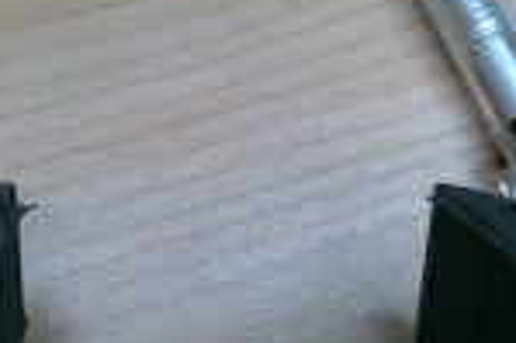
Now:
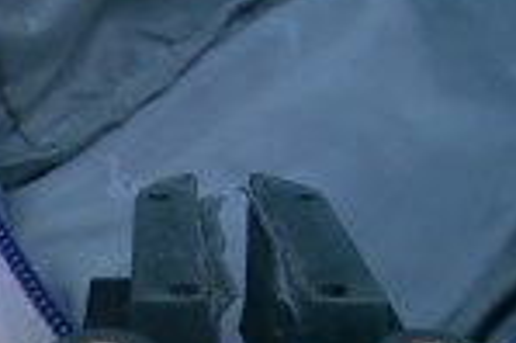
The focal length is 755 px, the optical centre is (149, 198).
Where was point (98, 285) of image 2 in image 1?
on the gripper
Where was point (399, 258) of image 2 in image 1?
out of view
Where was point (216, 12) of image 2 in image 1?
out of view
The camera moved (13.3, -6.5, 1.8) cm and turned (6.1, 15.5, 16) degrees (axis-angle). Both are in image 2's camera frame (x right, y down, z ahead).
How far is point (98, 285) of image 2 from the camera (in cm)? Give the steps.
In image 1: it moves with the camera, so can't triangulate
Estimated depth ≈ 9.0 cm
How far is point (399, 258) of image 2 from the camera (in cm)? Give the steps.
In image 1: out of view, so can't triangulate
Estimated depth ≈ 16.4 cm
